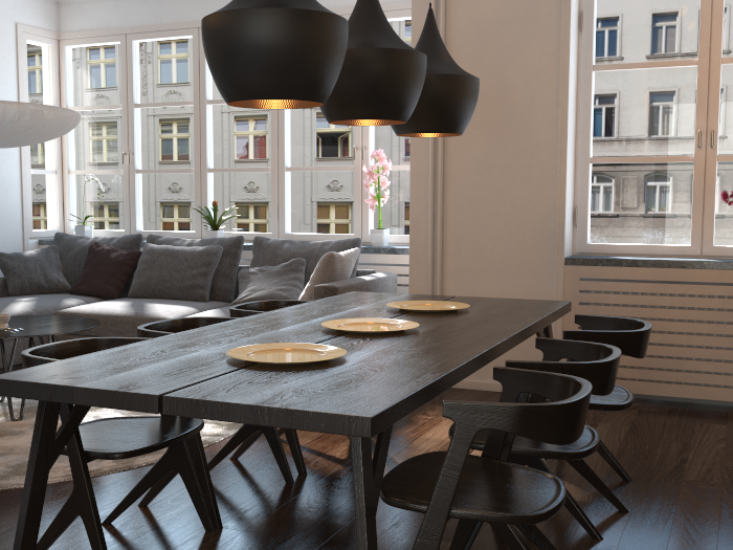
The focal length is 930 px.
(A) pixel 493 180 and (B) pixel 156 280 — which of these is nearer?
(A) pixel 493 180

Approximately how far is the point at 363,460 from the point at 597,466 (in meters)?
2.17

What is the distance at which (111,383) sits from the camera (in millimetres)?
2320

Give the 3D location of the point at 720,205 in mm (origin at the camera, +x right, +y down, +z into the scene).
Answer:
(19624, -3813, 52343)

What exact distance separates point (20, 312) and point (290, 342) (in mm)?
3458

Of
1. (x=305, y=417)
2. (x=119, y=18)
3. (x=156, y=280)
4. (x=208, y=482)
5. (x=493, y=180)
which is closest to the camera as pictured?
(x=305, y=417)

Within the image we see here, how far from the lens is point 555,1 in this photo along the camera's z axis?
5.28 m

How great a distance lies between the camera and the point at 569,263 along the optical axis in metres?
5.35

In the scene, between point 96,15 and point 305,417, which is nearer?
point 305,417

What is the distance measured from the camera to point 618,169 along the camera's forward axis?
54776 mm

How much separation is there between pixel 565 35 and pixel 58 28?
4516 millimetres

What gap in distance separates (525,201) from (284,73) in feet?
10.4

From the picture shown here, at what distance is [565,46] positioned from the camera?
526cm

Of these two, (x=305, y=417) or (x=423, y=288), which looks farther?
(x=423, y=288)

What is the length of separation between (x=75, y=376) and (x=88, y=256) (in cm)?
466

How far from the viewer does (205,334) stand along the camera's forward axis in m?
3.18

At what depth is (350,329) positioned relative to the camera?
131 inches

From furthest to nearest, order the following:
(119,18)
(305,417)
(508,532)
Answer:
(119,18) > (508,532) > (305,417)

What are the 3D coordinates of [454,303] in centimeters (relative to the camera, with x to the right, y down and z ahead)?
(39, 12, 406)

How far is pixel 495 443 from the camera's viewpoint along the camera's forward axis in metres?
2.67

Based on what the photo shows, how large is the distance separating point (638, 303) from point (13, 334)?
334 centimetres

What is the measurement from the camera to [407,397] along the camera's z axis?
221 centimetres

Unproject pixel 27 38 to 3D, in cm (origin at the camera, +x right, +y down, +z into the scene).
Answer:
(-273, -191, 739)
